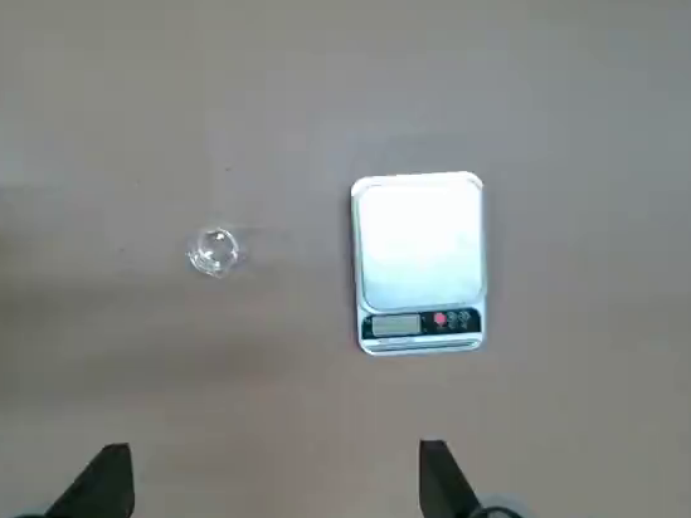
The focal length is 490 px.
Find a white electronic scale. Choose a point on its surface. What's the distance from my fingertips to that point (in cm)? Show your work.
Where the fingertips would meet: pixel (280, 444), depth ≈ 15.6 cm
White electronic scale: pixel (418, 259), depth ≈ 53.7 cm
Forward = object depth - fingertip depth = 53.7 - 15.6 = 38.1 cm
Right of the fingertips ≈ 13.1 cm
Down from the fingertips ≈ -7.0 cm
Total distance = √(forward² + right² + down²) = √(38.1² + 13.1² + (-7.0)²) = 40.9 cm
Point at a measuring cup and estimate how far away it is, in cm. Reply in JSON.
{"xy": [214, 250], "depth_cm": 56.7}
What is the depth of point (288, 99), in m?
0.547
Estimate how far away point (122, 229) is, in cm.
56.3
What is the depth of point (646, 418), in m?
0.597
